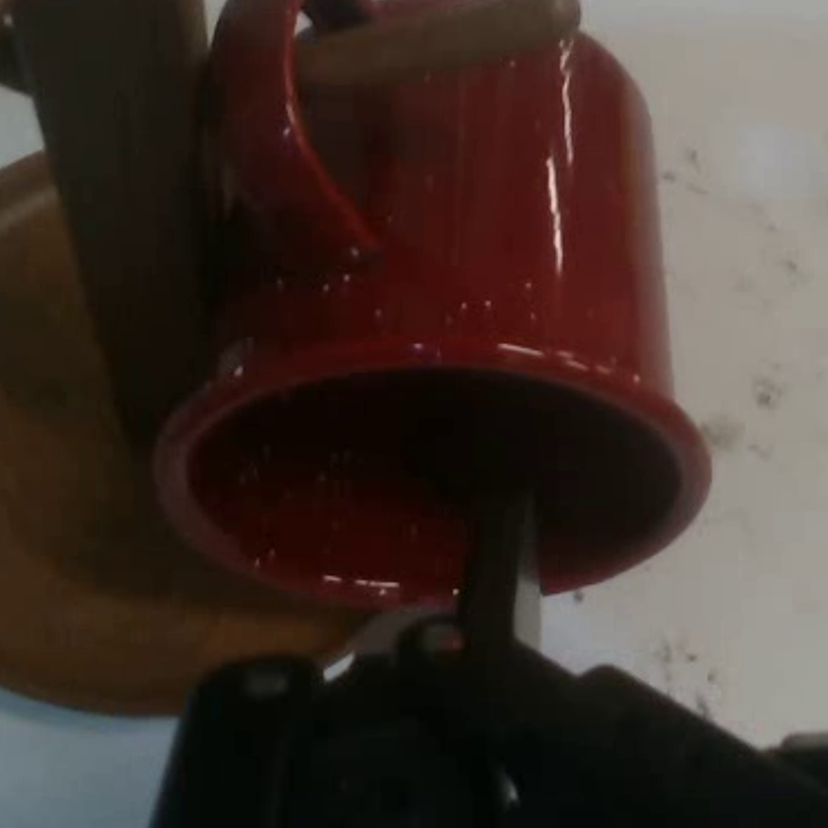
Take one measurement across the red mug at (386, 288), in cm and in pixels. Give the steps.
Physical span: about 8.3 cm
Edge pixels: (222, 266), (666, 326)
Span in the image = sqrt((666 - 222)^2 + (326 - 266)^2) = 448 px
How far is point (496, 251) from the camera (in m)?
0.229
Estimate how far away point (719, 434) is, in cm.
35.5
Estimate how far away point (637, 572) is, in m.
0.332
